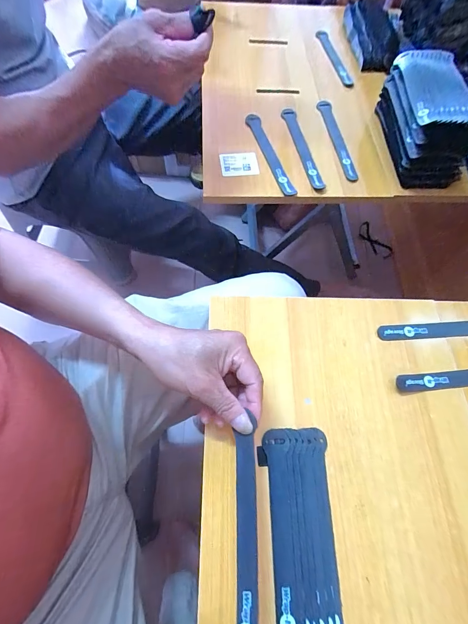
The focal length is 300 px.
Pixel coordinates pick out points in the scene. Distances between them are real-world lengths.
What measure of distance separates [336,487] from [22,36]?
0.761 meters

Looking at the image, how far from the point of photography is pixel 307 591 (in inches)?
9.65

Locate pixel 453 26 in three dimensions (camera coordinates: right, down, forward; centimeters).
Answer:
(42.8, -55.2, 60.6)

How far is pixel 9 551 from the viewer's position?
0.223 m

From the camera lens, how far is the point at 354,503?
0.923 feet

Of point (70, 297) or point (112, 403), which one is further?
point (112, 403)

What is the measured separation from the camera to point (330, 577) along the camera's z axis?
9.91 inches

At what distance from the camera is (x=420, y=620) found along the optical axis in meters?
0.243

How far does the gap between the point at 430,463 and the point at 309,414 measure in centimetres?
13.3

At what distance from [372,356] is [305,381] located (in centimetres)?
9.0

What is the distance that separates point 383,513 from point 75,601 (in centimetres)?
34.1

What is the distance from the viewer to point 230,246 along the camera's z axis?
0.792 m

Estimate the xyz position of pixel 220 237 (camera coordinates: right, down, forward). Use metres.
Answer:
(-0.034, -0.187, 0.768)

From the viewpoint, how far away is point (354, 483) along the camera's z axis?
29.0 cm

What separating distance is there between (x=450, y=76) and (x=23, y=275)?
2.138 ft

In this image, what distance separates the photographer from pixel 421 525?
0.275 meters

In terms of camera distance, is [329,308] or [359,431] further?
[329,308]

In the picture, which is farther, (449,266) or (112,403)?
(449,266)

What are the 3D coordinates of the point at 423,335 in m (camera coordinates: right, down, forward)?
(0.237, 0.031, 0.368)

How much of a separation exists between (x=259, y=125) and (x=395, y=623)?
0.678 m

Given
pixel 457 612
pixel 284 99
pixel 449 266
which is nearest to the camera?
pixel 457 612

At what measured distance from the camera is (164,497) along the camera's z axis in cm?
67.6

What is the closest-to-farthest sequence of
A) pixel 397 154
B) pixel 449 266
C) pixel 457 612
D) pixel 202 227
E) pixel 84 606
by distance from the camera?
pixel 457 612 → pixel 84 606 → pixel 397 154 → pixel 202 227 → pixel 449 266
